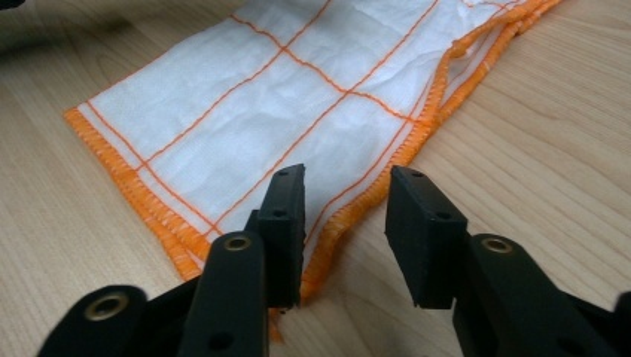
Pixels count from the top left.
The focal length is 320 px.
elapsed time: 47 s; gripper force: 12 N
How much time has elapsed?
The elapsed time is 47 s.
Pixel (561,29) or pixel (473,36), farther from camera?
I'd go with pixel (561,29).
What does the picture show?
A black robotic gripper is positioned over a white cloth with orange edging on a wooden surface.
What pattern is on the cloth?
It has orange stitched lines crossing to form a grid.
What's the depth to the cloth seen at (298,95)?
Depth: 0.155 meters.
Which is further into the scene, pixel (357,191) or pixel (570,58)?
My answer is pixel (570,58).
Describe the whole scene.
A white cloth with orange stitching and a thick orange border lies on a light wood-grain surface. Two black gripper fingers reach in from the bottom of the view, on either side of the cloth's near edge. The cloth's right edge is slightly raised and folded.
